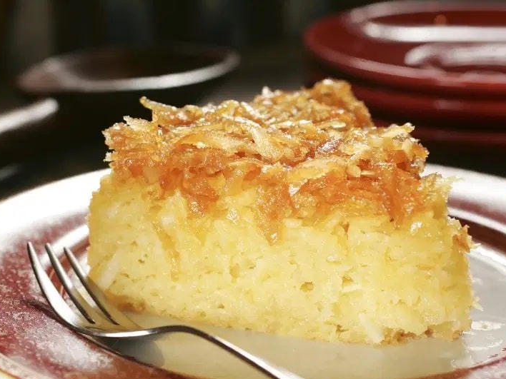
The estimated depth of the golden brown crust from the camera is 43.8 centimeters.
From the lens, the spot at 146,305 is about 46.1 centimeters away.
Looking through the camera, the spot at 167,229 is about 44.7 centimeters away.
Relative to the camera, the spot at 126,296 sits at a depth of 46.2 centimeters.
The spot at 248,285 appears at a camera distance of 44.8 centimeters.
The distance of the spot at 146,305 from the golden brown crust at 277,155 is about 7.1 centimeters.
